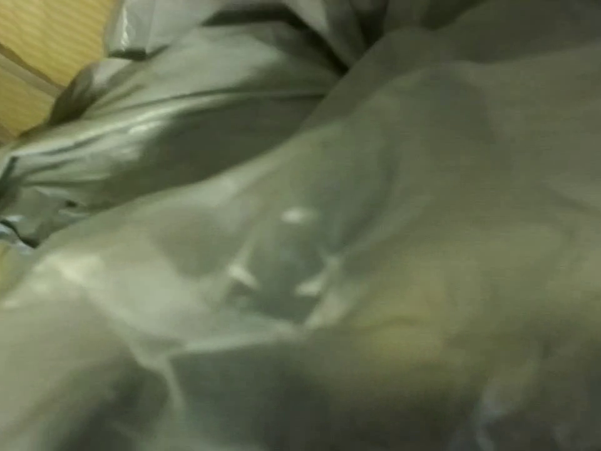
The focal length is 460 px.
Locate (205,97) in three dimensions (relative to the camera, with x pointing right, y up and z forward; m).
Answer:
(-0.028, 0.037, 0.132)

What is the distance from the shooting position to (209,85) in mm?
134

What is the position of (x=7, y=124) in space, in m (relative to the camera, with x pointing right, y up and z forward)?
(-0.251, 0.086, 0.384)

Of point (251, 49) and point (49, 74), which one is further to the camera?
point (49, 74)

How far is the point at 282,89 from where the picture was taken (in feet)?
0.44

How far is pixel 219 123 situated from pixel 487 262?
82 mm

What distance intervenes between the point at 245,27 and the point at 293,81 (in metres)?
0.02

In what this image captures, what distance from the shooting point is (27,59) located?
358mm

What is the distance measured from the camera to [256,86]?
13.5 centimetres

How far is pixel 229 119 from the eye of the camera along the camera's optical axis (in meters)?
0.13

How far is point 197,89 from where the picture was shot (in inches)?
5.28

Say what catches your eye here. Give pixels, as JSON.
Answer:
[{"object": "blurred bag", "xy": [442, 188]}]

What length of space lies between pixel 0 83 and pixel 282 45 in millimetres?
334

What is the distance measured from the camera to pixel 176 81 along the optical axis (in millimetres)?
135

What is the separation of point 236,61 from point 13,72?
31.5cm

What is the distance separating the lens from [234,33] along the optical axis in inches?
5.45
